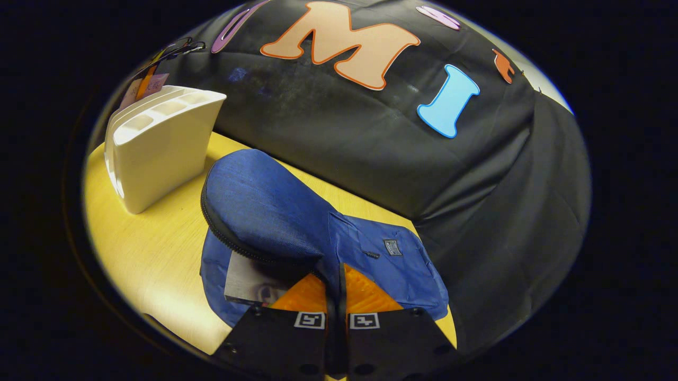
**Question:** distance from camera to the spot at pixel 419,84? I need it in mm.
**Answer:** Approximately 324mm.

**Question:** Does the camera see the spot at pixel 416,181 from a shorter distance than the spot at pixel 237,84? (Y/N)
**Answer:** N.

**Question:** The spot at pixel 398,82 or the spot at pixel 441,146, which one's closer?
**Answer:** The spot at pixel 398,82.

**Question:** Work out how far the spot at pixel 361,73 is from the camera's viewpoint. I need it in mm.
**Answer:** Approximately 314mm.

